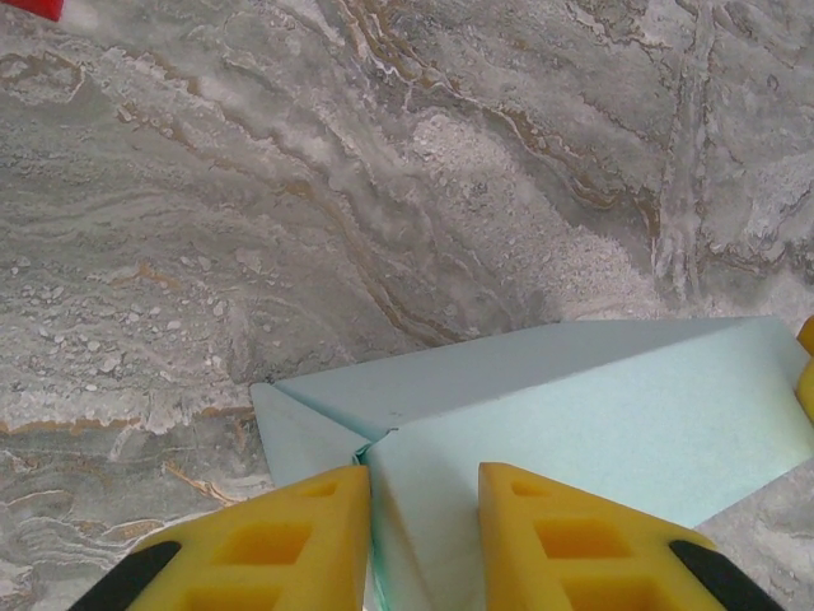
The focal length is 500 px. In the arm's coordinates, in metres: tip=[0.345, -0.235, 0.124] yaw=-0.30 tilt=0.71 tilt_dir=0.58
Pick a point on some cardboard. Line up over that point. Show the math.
Cardboard: at (668, 419)
Going straight down, the gripper lands at: (418, 493)
Offset right in the image ≈ 0.071 m
Offset up in the image ≈ 0.010 m
Image right, in the arm's axes = (cos(yaw), sin(yaw)) = (cos(-0.30), sin(-0.30)) = (0.955, -0.296)
Image up, in the arm's axes = (-sin(yaw), cos(yaw)) = (0.296, 0.955)
Move = offset right × image right + offset up × image up = 0.071 × (0.955, -0.296) + 0.010 × (0.296, 0.955) = (0.071, -0.011) m
Goal = tip + move = (0.345, -0.235) + (0.071, -0.011) = (0.416, -0.246) m
Length of the move = √(0.071² + (-0.011)²) = 0.072 m
Lined up before moving (within 0.02 m)? 0.072 ≥ 0.02, so no
